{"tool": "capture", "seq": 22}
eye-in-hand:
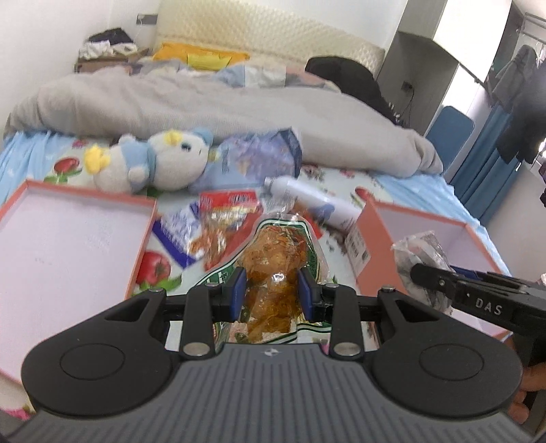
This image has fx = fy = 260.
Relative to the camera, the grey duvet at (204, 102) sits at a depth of 68.0 centimeters.
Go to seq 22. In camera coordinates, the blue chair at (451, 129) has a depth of 153.7 centimeters.
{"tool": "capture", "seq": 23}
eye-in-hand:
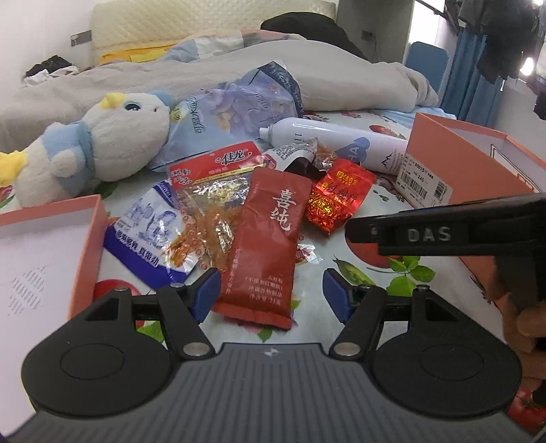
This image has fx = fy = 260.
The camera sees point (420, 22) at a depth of 131.1 centimeters.
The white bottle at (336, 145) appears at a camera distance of 33.3 centimeters.
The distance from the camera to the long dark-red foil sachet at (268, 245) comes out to 20.3 centimeters.
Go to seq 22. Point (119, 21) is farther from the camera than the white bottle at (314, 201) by 79.6 centimeters.
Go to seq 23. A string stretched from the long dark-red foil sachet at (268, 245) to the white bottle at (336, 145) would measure 19.9 centimeters.
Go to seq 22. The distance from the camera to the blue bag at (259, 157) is 53.6 centimeters.
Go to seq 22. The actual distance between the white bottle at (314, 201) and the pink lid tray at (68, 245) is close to 46.3 centimeters.
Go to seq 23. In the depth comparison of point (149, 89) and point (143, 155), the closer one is point (143, 155).
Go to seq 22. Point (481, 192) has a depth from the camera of 182.3 centimeters.
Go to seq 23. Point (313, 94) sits 52.1 centimeters from the camera.
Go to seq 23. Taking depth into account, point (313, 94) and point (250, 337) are 51.4 centimeters apart.
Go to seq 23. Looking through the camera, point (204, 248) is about 21.0 centimeters away.
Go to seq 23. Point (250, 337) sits 16.1 centimeters from the camera.
